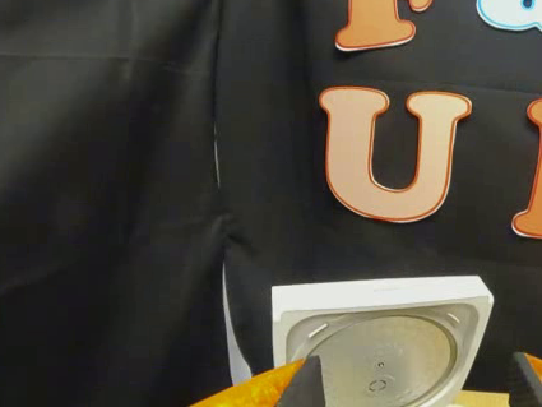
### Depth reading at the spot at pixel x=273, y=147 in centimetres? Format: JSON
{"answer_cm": 97.7}

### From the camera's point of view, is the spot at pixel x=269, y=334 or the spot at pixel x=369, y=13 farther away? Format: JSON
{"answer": "spot at pixel x=269, y=334"}

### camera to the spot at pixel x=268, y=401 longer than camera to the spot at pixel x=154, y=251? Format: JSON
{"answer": false}

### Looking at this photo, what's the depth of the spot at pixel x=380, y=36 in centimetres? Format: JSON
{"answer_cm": 78.2}

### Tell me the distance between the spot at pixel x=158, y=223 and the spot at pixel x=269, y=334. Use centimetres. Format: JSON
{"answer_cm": 45.1}

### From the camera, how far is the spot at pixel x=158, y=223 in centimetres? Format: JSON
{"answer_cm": 88.0}

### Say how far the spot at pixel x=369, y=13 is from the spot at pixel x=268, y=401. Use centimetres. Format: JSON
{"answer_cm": 88.2}

